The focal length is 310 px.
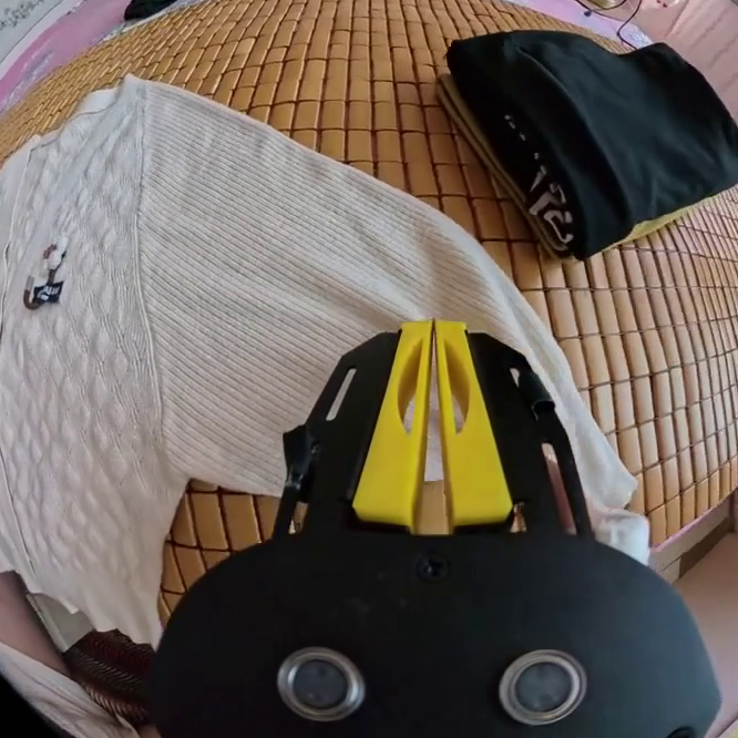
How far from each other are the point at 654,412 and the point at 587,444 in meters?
0.09

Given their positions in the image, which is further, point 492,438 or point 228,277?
point 228,277

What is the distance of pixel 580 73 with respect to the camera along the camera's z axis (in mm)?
143

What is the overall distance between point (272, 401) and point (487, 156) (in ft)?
0.80

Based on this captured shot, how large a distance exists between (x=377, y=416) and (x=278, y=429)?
11.9 cm

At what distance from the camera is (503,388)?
8.2cm

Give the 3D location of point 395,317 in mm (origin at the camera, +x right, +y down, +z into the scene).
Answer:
(15, -31, 189)

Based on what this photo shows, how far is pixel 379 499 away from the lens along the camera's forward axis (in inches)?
2.60

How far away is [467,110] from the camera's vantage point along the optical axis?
0.662 feet

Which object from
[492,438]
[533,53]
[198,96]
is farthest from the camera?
[198,96]

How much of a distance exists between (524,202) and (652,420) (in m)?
0.21

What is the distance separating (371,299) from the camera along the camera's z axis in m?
0.19

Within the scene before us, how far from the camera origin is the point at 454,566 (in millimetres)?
48

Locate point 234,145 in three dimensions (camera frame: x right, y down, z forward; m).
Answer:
(-0.119, -0.172, 0.205)

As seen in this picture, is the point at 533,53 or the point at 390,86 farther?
the point at 390,86

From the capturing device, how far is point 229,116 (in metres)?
0.21

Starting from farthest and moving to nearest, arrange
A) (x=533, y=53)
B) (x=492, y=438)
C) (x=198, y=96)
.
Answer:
(x=198, y=96) → (x=533, y=53) → (x=492, y=438)

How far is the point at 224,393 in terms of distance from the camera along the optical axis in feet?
0.61

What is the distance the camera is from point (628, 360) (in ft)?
0.64

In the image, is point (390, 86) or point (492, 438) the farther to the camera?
point (390, 86)

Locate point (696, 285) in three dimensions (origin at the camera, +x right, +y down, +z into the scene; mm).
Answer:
(341, -77, 201)

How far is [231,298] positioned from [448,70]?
31.3cm
